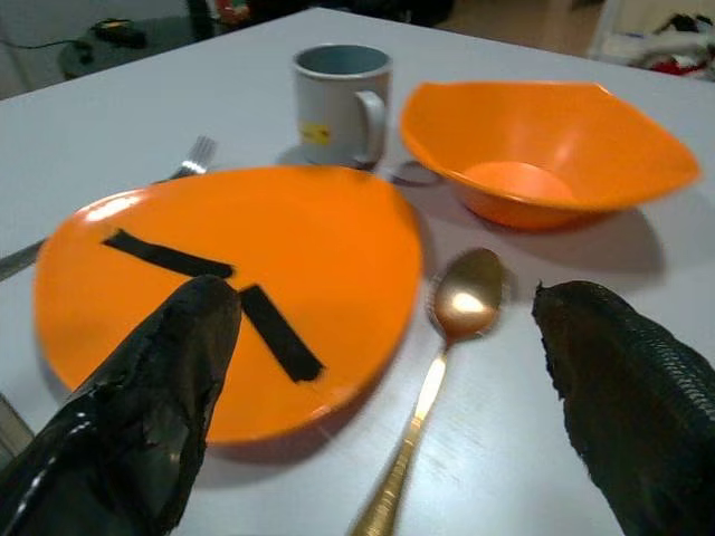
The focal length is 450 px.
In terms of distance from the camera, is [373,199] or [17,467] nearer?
[17,467]

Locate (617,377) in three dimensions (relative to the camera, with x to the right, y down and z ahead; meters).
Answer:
(0.042, 0.018, 0.072)

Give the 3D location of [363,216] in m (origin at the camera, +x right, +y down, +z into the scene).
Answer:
(0.005, -0.032, 0.310)

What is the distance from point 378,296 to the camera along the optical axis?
0.254 meters

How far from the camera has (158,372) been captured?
0.213 ft

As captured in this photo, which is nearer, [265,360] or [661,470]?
[661,470]

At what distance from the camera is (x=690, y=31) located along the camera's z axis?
131.9 cm

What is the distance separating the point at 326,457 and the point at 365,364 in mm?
45

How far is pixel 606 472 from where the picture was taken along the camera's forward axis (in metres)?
0.077

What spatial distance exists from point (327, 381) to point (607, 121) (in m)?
0.281

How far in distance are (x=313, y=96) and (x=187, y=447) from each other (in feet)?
0.926

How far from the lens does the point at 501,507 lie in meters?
0.176

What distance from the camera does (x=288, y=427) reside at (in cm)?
19.4

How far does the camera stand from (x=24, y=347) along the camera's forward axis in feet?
0.770

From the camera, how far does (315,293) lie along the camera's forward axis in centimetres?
26.0

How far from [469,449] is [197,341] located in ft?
0.509

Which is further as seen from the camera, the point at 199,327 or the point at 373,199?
the point at 373,199
